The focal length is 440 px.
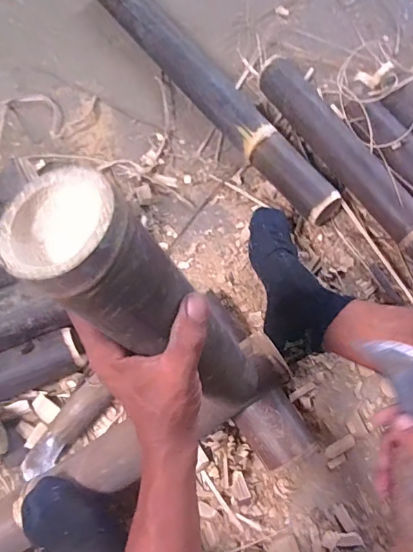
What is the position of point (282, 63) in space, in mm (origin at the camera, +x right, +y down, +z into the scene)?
(124, -323, 748)

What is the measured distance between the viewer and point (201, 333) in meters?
0.298

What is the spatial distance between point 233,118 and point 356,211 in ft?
0.782

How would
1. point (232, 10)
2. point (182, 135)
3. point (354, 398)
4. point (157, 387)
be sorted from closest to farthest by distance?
point (157, 387) → point (354, 398) → point (182, 135) → point (232, 10)

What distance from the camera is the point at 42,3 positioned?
93.7cm

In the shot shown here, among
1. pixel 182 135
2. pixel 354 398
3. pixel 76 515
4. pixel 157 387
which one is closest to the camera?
pixel 157 387

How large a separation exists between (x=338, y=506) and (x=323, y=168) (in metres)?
0.526

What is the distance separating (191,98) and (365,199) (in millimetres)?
337

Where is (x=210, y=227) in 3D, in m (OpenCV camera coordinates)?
(0.011, -0.072, 0.739)

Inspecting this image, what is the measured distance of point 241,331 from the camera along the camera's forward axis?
26.54 inches

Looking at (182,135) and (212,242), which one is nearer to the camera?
(212,242)

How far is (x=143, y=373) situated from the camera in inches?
12.38

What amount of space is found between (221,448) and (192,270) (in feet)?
0.917

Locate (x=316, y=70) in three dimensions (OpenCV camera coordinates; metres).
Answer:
(0.200, -0.351, 0.831)

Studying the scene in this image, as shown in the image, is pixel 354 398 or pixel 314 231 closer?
pixel 354 398

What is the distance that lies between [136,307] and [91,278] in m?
0.048

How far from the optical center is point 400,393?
32.4cm

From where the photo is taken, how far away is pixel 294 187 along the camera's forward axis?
0.697 metres

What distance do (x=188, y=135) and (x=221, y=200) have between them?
0.439 feet

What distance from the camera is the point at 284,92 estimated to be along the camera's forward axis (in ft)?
2.435

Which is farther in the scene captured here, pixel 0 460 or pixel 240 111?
pixel 240 111

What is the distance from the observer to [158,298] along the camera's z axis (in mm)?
281

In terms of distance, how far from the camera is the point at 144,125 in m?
0.819
